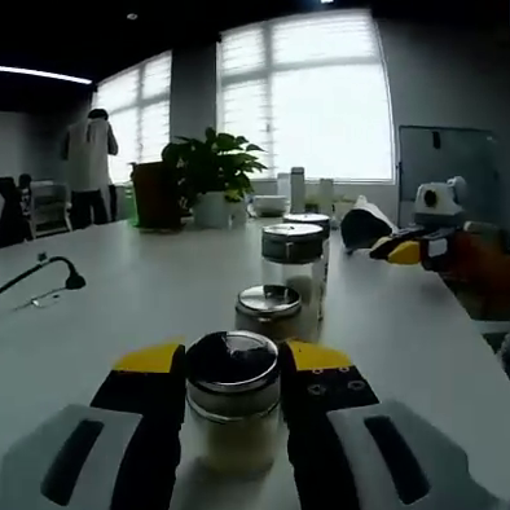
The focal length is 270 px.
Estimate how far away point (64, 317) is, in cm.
30.3
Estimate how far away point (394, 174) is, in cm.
208.4
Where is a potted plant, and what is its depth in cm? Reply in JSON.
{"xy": [214, 166], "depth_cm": 97.3}
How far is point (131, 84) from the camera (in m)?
3.353
